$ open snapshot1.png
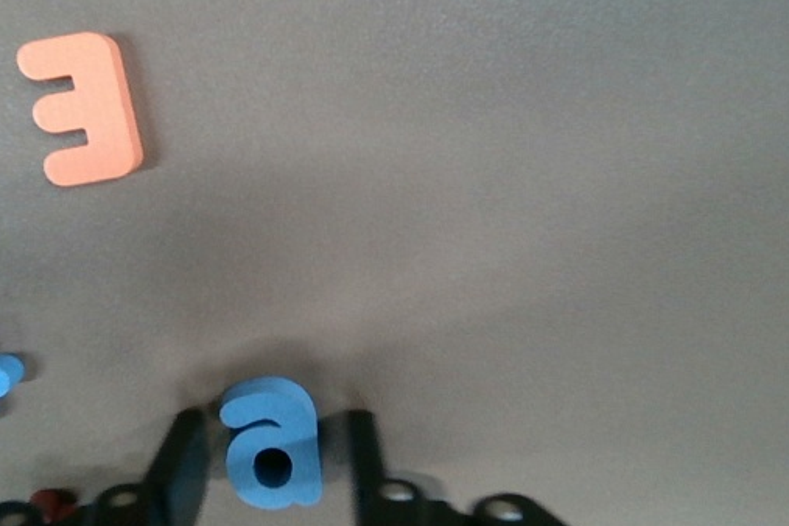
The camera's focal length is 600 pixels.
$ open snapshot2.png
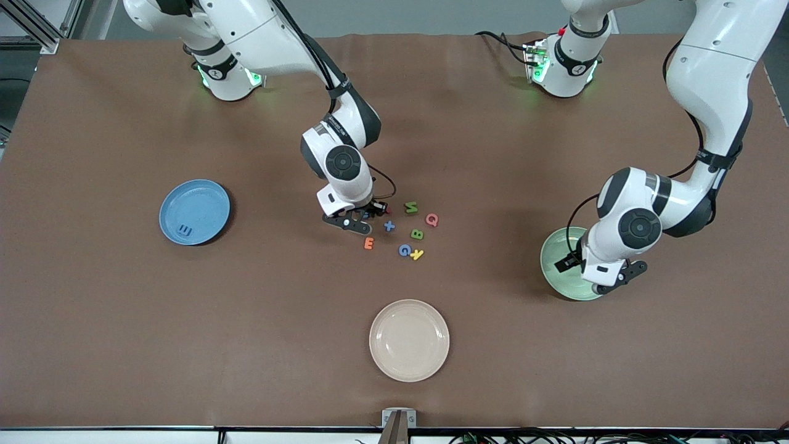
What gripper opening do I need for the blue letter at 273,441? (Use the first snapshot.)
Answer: 23 mm.
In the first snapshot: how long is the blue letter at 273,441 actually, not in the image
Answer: 35 mm.
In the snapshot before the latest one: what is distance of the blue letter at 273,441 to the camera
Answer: 150 mm.
